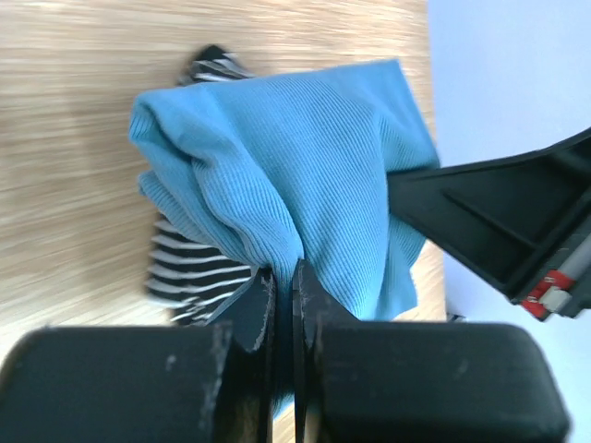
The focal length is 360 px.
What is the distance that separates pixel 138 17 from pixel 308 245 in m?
0.184

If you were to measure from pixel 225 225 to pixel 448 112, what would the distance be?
47.7 cm

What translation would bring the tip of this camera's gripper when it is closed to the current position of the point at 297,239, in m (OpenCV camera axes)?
(0.004, -0.012, -0.010)

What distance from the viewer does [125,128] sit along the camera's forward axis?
0.219m

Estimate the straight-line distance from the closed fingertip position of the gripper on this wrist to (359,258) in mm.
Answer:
30

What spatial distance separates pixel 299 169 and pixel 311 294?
0.213 feet

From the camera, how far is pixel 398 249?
19.2 centimetres

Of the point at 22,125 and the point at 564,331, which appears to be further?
the point at 564,331

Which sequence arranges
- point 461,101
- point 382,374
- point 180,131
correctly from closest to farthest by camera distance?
1. point 382,374
2. point 180,131
3. point 461,101

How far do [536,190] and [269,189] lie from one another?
0.118m

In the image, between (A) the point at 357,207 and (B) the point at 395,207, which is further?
(B) the point at 395,207

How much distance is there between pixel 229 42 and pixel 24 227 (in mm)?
181

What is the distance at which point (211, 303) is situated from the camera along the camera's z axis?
251 mm

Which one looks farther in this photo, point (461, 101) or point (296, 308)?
point (461, 101)

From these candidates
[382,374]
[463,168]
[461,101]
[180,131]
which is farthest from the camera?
[461,101]

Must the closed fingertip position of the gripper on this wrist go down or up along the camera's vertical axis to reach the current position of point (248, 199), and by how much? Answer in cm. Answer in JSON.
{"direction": "up", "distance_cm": 2.7}

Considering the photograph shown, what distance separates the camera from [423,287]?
50.4 centimetres

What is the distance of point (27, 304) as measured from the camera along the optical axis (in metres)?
0.191

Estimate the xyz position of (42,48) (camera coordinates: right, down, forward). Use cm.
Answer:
(-13.3, -9.2, 18.8)

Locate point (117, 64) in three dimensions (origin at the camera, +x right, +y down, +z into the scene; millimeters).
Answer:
(-106, -95, 214)

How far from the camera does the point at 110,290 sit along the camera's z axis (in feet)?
0.722

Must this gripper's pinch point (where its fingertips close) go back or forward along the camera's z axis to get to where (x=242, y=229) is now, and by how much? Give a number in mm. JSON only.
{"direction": "back", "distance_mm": 21}

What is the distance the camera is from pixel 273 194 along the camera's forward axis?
0.448 ft

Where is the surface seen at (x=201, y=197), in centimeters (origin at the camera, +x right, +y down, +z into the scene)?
(-3.7, -1.0, 14.2)

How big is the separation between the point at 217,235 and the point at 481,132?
1.560 feet

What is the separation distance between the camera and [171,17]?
0.233 m

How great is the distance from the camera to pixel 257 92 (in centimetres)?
16.5
